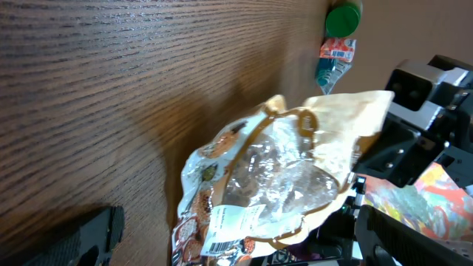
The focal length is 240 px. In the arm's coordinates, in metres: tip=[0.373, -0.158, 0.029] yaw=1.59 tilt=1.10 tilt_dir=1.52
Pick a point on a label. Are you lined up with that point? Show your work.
Label: pixel (227, 226)
Spot straight below the gripper: (147, 181)
Error right in the picture: about 0.031 m
Error up in the picture: about -0.052 m
Picture right, in the arm's axes = (cos(yaw), sin(yaw)) = (cos(1.59), sin(1.59)) = (-0.019, 1.000)
Picture up, in the arm's axes = (-sin(yaw), cos(yaw)) = (-1.000, -0.019)
Move = error right * picture right + error up * picture up = 0.031 * (-0.019, 1.000) + (-0.052) * (-1.000, -0.019) = (0.051, 0.032) m
New position = tip + move = (0.373, -0.158) + (0.051, 0.032) = (0.424, -0.126) m
Length of the move = sqrt(0.051^2 + 0.032^2) = 0.060 m
Lined up (within 0.02 m)? 0.060 >= 0.02, so no
